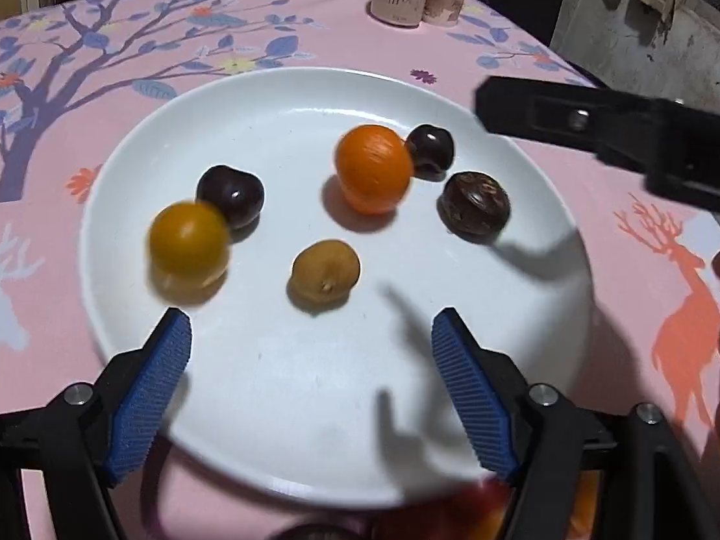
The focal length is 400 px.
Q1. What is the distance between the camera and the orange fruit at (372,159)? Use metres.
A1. Estimated at 0.19 m.

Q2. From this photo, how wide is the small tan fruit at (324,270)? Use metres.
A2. I'd estimate 0.03 m.

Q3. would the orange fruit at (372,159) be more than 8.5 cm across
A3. No.

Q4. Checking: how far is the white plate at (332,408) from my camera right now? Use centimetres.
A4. Maybe 15 cm.

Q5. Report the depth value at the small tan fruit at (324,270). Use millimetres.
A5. Approximately 163 mm.

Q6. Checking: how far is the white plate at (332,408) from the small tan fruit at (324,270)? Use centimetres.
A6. They're about 6 cm apart.

